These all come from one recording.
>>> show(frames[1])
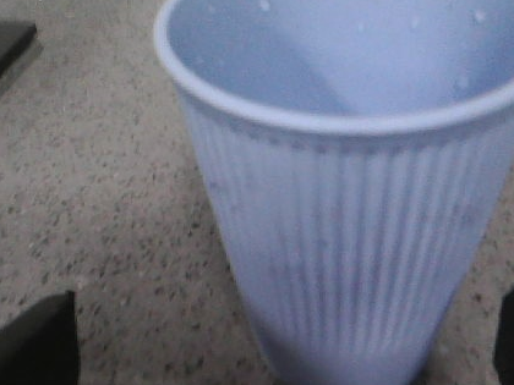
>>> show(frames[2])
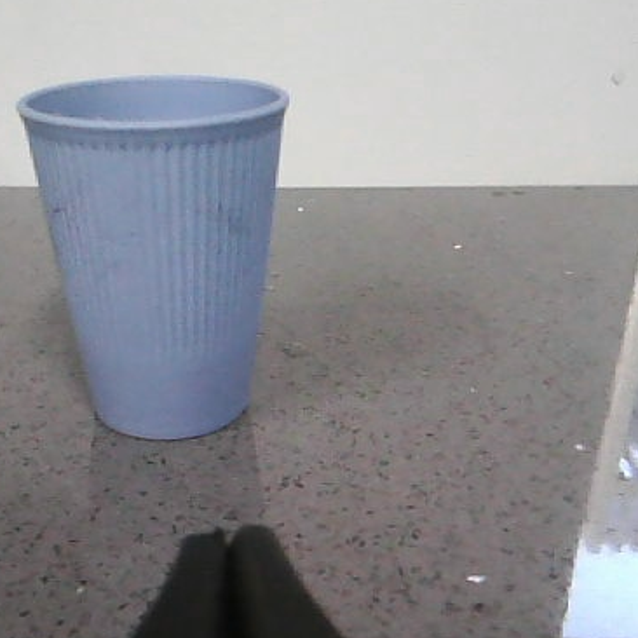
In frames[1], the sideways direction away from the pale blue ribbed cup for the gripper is left.
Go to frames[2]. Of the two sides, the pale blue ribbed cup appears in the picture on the left.
